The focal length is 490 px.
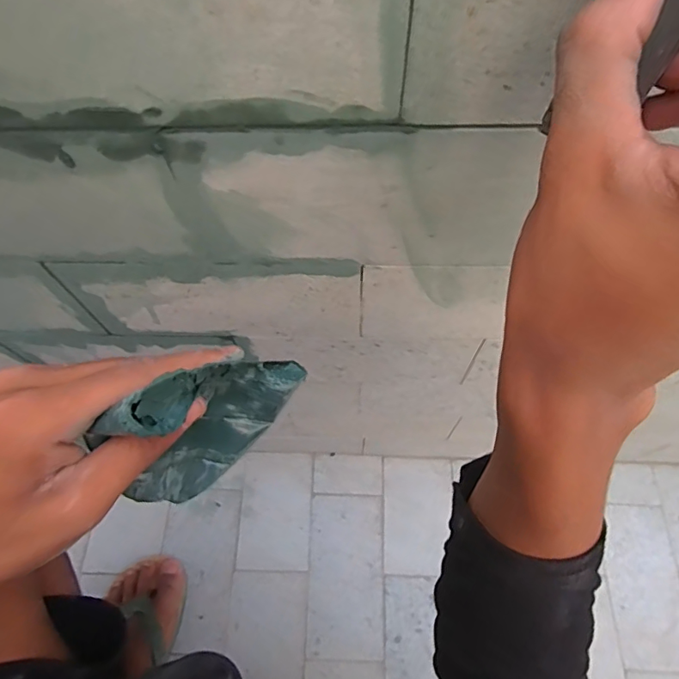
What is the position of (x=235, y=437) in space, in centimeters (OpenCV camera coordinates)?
(-5.4, 5.1, 25.4)

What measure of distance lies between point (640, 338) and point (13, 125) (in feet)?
0.82

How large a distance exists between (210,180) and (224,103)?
46 mm

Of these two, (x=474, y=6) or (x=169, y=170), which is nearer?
(x=474, y=6)

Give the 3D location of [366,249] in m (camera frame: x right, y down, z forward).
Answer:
(0.016, -0.052, 0.281)

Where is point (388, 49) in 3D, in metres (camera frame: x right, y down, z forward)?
(0.018, -0.103, 0.174)

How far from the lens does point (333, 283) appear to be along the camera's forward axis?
0.31 metres

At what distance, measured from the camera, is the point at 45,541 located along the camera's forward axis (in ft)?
0.62

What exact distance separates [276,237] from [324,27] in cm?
12.0

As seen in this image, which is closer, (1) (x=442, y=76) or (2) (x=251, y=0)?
(2) (x=251, y=0)

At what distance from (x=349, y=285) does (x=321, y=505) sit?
0.48m

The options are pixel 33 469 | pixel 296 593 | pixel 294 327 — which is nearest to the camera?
pixel 33 469

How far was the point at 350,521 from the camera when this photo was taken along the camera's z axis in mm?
700

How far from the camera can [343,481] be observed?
72.1cm

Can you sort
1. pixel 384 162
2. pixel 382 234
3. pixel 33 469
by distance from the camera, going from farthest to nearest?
pixel 382 234 > pixel 384 162 > pixel 33 469

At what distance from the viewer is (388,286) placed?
0.32 m

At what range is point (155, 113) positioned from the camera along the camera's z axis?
199 millimetres

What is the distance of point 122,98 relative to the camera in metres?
0.19

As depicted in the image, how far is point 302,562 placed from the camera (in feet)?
2.22

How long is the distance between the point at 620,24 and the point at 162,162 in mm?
182

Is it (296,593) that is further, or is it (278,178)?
(296,593)

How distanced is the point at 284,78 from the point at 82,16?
70 mm

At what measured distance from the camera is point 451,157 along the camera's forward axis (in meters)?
0.22
